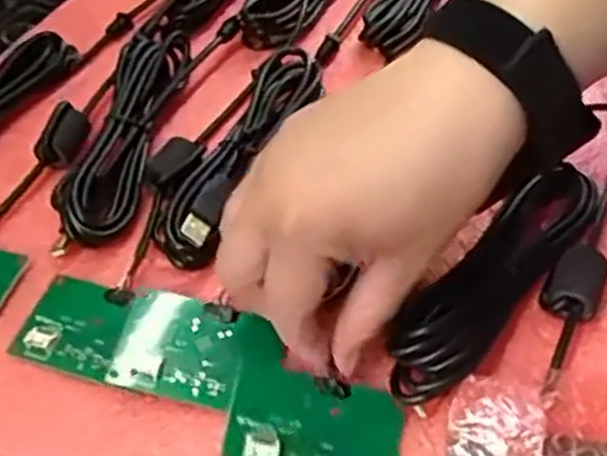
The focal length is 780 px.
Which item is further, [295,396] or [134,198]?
[134,198]

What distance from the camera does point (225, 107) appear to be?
1.481 ft

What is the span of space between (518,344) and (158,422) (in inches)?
6.28

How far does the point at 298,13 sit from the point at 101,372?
259mm

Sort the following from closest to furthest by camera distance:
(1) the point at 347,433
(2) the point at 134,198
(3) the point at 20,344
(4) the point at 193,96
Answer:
(1) the point at 347,433
(3) the point at 20,344
(2) the point at 134,198
(4) the point at 193,96

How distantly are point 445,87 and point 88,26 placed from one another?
12.89 inches

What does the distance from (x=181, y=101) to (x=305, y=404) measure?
0.210 meters

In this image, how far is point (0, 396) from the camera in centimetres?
35.1

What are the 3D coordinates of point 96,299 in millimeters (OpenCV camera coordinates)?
(-98, 34, 371)

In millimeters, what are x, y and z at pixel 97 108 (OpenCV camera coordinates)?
(-118, -69, 446)

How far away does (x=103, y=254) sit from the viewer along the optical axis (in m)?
0.389

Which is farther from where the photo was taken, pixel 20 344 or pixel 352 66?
pixel 352 66

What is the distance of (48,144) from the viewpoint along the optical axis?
0.413m

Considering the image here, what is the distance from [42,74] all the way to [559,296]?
12.62 inches

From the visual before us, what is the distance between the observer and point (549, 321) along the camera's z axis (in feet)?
1.124

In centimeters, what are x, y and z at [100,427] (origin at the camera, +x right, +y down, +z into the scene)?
(-8.7, 8.5, 33.6)

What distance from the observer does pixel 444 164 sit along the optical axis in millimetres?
276

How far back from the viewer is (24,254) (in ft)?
1.284

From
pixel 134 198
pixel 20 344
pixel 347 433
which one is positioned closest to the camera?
pixel 347 433

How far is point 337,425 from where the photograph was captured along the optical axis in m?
0.315

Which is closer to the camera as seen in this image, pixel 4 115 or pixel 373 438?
pixel 373 438

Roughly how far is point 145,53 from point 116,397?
0.209 m

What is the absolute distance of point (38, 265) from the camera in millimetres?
387
